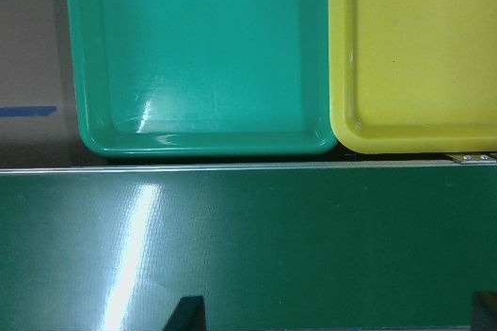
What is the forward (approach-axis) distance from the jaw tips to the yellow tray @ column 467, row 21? The forward distance from the fingertips along the gripper's axis to the yellow tray @ column 467, row 21 is 28.0 cm.
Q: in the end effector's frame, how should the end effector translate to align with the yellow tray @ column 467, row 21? Aiming the tool tip at the yellow tray @ column 467, row 21 without moving forward requires 14.5 cm right and 14.8 cm up.
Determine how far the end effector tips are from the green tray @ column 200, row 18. The gap between the jaw tips and the green tray @ column 200, row 18 is about 33.9 cm.
